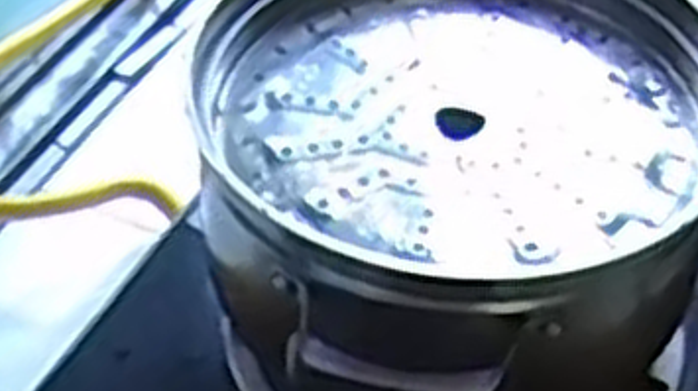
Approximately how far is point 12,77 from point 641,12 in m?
0.455

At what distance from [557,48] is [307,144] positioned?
143 mm

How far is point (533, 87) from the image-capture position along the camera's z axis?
0.688 m

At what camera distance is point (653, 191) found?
0.633 m

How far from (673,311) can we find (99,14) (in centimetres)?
49.7

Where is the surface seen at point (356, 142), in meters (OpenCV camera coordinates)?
(0.003, -0.024, 0.661)

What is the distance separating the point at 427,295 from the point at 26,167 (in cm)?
42.2

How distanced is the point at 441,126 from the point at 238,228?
4.31 inches

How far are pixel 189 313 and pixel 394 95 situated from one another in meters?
0.172

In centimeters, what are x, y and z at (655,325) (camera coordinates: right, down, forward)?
(14.2, 6.0, 69.0)

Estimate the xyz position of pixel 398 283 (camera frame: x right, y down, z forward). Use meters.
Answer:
(0.019, 0.035, 0.578)

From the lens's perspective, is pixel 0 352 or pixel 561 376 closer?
pixel 561 376

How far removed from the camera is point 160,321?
76.0cm

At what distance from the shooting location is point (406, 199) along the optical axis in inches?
24.94

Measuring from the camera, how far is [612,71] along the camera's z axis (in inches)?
27.52

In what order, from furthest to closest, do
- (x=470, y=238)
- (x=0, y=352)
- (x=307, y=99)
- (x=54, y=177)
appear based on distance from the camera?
1. (x=54, y=177)
2. (x=0, y=352)
3. (x=307, y=99)
4. (x=470, y=238)

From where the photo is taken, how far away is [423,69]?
69.4 cm

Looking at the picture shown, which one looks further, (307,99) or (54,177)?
(54,177)

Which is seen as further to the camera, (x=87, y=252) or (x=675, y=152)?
(x=87, y=252)

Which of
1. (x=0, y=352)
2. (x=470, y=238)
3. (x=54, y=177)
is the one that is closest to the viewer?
(x=470, y=238)

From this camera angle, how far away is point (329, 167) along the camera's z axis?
649 millimetres

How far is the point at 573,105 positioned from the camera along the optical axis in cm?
67.5

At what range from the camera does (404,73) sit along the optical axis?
2.274 feet
